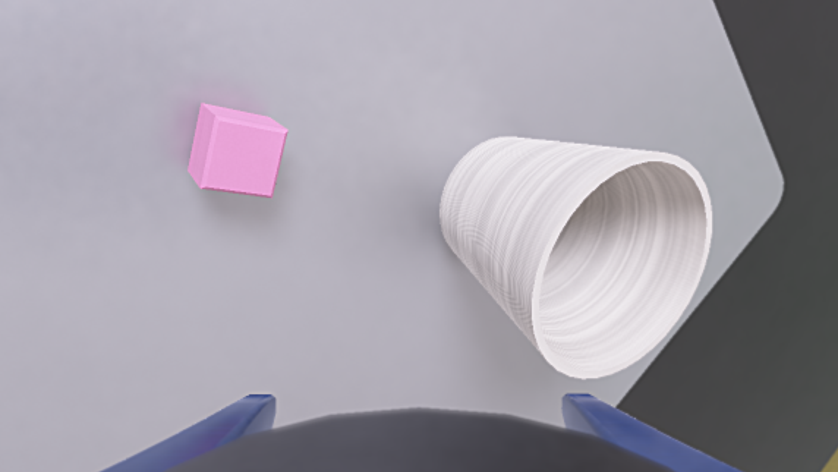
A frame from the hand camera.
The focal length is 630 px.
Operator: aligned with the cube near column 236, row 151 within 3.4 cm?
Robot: nope
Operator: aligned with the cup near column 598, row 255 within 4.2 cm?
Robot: nope
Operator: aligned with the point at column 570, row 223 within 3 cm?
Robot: nope
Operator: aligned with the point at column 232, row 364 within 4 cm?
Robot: nope
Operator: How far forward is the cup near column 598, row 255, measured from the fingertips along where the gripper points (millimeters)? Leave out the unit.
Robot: 153
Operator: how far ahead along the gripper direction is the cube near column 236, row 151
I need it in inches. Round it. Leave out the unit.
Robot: 3
